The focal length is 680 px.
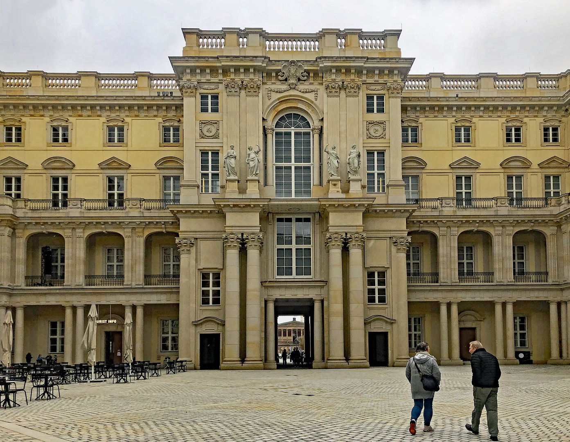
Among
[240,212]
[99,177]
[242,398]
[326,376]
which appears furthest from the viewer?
[99,177]

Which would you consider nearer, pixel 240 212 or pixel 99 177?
pixel 240 212

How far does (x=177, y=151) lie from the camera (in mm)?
54156

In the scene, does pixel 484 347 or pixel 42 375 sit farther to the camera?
pixel 484 347

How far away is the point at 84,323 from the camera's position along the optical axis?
5009 cm

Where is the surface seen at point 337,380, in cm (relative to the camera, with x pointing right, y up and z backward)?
(250, -764, -3259)

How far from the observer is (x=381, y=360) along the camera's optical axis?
153 feet

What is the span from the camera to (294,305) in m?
49.0

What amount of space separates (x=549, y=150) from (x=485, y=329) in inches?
604

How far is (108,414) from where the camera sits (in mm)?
20297

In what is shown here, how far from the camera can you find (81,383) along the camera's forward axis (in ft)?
111

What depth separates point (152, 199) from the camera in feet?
171

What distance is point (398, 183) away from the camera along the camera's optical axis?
1874 inches

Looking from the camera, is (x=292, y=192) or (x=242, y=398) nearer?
(x=242, y=398)

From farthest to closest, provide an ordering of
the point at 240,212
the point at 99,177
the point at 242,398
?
the point at 99,177 > the point at 240,212 > the point at 242,398

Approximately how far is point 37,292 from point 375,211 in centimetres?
2520

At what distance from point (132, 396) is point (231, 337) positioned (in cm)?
1860

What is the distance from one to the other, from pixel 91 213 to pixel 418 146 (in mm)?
26053

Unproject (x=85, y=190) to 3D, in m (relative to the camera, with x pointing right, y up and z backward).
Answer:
(-15.74, 2.40, -53.75)

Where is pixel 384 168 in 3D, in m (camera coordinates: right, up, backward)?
(7.07, 3.71, -48.50)

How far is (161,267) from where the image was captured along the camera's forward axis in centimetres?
5281

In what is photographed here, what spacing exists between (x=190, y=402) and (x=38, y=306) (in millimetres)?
31999

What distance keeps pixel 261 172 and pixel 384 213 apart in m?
8.93
